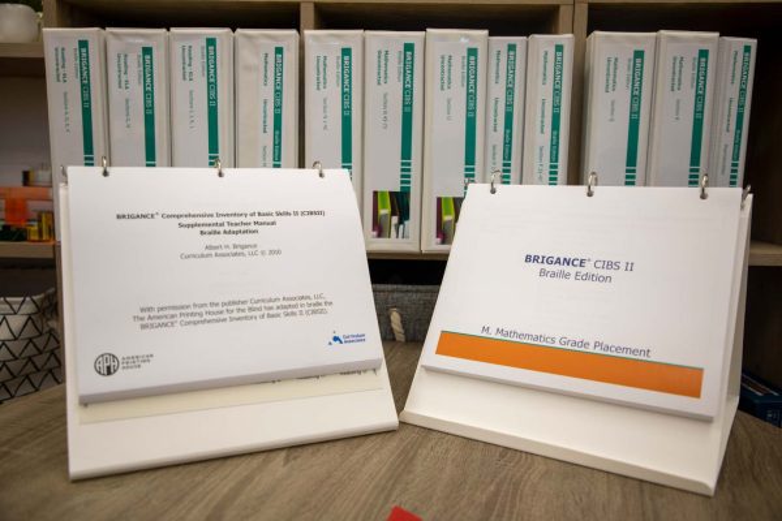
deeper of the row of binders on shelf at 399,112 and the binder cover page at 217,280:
row of binders on shelf
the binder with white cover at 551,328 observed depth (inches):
25.6
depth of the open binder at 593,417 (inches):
24.1
